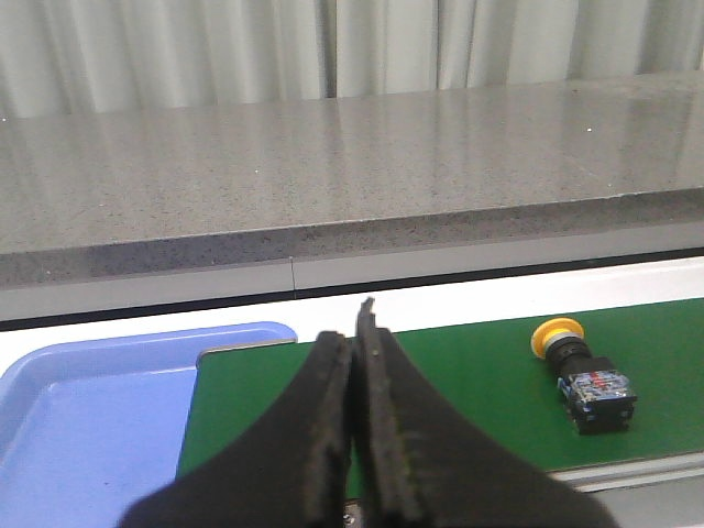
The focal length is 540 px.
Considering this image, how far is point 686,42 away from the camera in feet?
3.991

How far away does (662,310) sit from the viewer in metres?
0.444

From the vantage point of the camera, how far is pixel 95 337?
1.885 feet

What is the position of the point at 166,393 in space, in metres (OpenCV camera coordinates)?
(-0.168, 0.139, 0.491)

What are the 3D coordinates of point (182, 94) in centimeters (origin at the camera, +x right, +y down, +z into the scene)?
(-35.5, -30.2, 112.5)

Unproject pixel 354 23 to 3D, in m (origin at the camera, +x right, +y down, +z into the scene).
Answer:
(0.004, -0.444, 1.115)

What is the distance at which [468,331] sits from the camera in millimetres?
442

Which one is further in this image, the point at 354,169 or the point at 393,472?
the point at 354,169

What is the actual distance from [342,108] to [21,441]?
0.814 meters

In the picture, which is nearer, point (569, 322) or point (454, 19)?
point (569, 322)

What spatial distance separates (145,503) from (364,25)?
3.848 ft

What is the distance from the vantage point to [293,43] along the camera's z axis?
1119mm

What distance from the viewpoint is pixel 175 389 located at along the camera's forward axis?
1.622ft

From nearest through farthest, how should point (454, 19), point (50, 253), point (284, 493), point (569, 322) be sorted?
1. point (284, 493)
2. point (569, 322)
3. point (50, 253)
4. point (454, 19)

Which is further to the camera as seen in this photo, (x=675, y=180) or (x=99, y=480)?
(x=675, y=180)

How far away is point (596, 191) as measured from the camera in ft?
2.022

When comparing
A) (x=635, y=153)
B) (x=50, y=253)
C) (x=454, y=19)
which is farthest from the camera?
(x=454, y=19)

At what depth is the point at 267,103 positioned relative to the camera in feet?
3.761

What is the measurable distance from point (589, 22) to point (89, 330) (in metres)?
1.172

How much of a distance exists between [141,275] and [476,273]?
0.382m

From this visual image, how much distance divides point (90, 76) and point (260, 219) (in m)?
0.693

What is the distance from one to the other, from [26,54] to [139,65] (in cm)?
20.2

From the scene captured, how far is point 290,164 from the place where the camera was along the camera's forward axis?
780 millimetres
